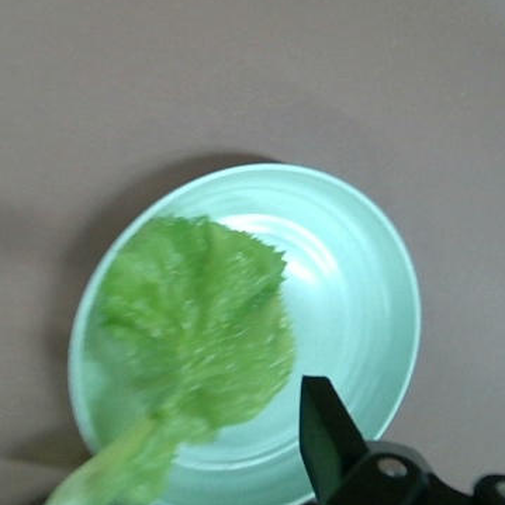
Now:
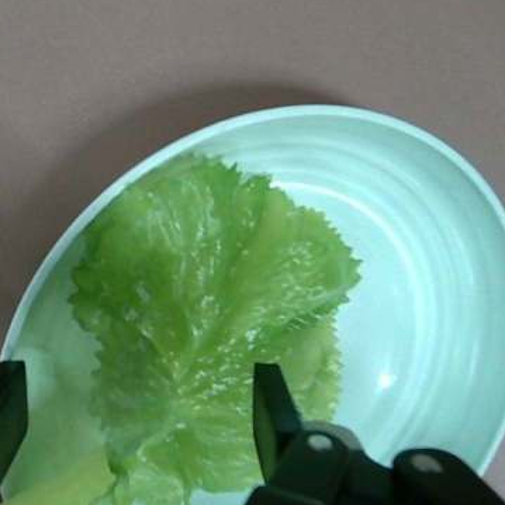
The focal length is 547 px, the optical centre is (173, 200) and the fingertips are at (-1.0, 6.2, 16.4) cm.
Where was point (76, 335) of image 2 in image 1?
[111, 345]
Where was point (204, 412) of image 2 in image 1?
[206, 375]
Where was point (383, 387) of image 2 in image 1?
[328, 329]
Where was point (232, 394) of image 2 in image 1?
[221, 359]
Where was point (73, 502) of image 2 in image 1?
[136, 442]
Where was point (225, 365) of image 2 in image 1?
[212, 341]
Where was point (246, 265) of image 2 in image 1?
[207, 274]
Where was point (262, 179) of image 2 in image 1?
[204, 218]
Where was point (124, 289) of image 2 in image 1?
[132, 311]
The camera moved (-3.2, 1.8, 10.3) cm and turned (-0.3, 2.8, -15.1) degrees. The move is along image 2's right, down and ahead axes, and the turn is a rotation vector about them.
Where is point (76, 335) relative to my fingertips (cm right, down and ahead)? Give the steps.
Match in image 1: (111, 345)
Lens distortion: small
Without the rotation = (111, 345) rotated by (0.3, -2.8, 15.1) degrees = (49, 318)
Disparity in x = 49 − 76 = -27 px
Pixels from centre = 49 − 173 = -124 px
Depth = (focal length × move right − pixels from centre × move ahead) ÷ disparity = (547 × (-3.2) − (-124) × 10.3) ÷ (-27) = (-1750.4 − (-1277.2)) ÷ (-27) = -473.2 ÷ (-27) = 17.5 cm
Right of the camera = (x − centre x) × depth ÷ focal length = (76 − 173) × 17.5 ÷ 547 = -3.1 cm
Down from the camera = (y − centre y) × depth ÷ focal length = (335 − 200) × 17.5 ÷ 547 = 4.3 cm
Offset = (right, down, depth) − fingertips = (-3.1, 4.3, 17.5) − (-1.0, 6.2, 16.4) = (-2.1, -1.9, 1.1) cm
Between the fingers? no
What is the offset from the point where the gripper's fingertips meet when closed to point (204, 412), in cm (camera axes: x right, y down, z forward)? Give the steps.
Match in image 1: (206, 375)
Lens distortion: small
Without the rotation = (206, 375) rotated by (0.3, -2.8, 15.1) degrees = (133, 371)
Disparity in x = 133 − 204 = -71 px
Pixels from centre = 133 − 173 = -40 px
Depth = (focal length × move right − pixels from centre × move ahead) ÷ disparity = (547 × (-3.2) − (-40) × 10.3) ÷ (-71) = (-1750.4 − (-412)) ÷ (-71) = -1338.4 ÷ (-71) = 18.9 cm
Right of the camera = (x − centre x) × depth ÷ focal length = (204 − 173) × 18.9 ÷ 547 = 1.1 cm
Down from the camera = (y − centre y) × depth ÷ focal length = (412 − 200) × 18.9 ÷ 547 = 7.3 cm
Offset = (right, down, depth) − fingertips = (1.1, 7.3, 18.9) − (-1.0, 6.2, 16.4) = (2.1, 1.1, 2.5) cm
Between the fingers? no
